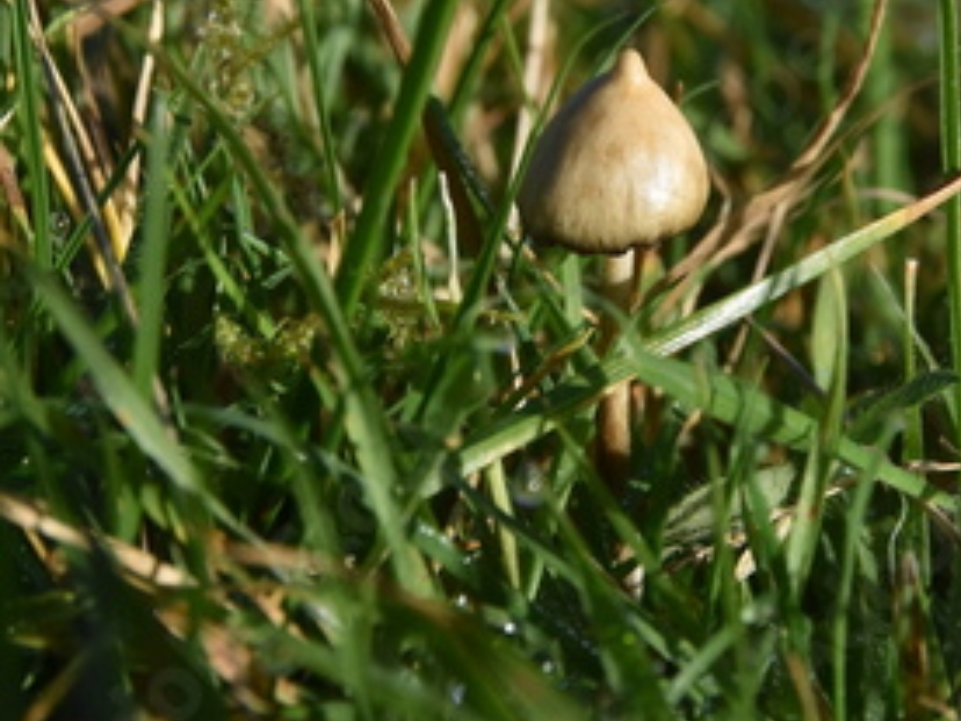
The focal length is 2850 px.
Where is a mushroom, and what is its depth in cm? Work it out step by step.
Location: (614, 196)
Endpoints: (607, 478), (621, 53)
Apparent size = sqrt((621 - 607)^2 + (478 - 53)^2) = 425 px
True size ≈ 2.7 cm
Depth = focal length * true size / apparent size = 2850 * 2.7 / 425 = 18.1 cm
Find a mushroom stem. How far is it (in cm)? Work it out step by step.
Location: (621, 391)
Endpoints: (614, 489), (621, 252)
Apparent size = sqrt((621 - 614)^2 + (489 - 252)^2) = 237 px
True size ≈ 1.6 cm
Depth = focal length * true size / apparent size = 2850 * 1.6 / 237 = 19.2 cm
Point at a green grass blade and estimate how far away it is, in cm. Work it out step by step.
Location: (151, 256)
Endpoints: (144, 395), (161, 106)
Apparent size = sqrt((161 - 144)^2 + (395 - 106)^2) = 289 px
True size ≈ 1.7 cm
Depth = focal length * true size / apparent size = 2850 * 1.7 / 289 = 16.8 cm
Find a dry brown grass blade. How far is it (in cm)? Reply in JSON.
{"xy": [920, 203], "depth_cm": 18.9}
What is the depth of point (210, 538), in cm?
16.7
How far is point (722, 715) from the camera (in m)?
0.17
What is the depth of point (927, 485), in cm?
18.0
